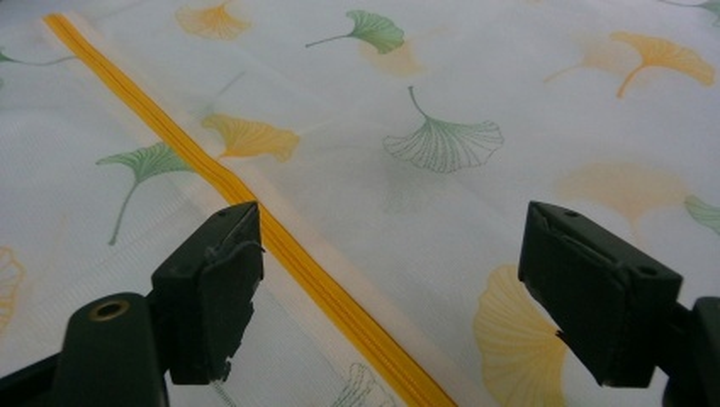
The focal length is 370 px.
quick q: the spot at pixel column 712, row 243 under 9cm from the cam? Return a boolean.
false

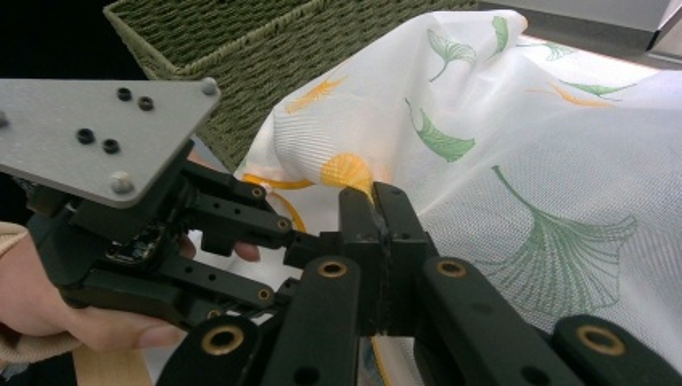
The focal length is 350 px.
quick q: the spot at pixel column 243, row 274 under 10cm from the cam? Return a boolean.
false

